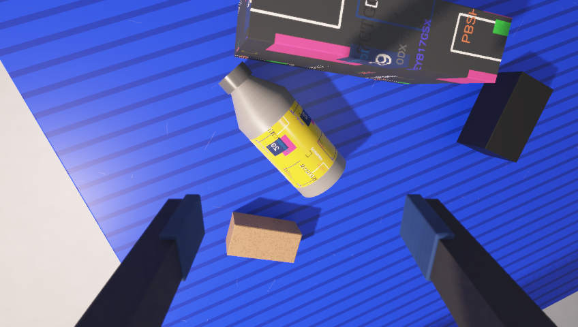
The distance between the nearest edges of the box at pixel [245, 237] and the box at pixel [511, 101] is 22.8 cm.
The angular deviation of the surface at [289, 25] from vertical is 90°.
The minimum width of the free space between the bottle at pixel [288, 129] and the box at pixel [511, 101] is 16.6 cm.
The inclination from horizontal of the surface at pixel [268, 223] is 90°.
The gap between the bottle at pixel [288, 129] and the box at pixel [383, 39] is 0.5 cm.
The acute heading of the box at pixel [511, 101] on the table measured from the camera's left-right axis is 68°.
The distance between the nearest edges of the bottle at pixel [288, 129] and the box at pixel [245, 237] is 4.2 cm.
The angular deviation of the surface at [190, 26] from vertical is 90°.
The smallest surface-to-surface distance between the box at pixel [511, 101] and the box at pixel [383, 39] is 10.5 cm.
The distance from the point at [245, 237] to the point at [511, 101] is 32.6 cm.
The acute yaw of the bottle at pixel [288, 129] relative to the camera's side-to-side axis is 49°.
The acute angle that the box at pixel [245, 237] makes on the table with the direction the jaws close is 15°.
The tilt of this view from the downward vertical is 20°.
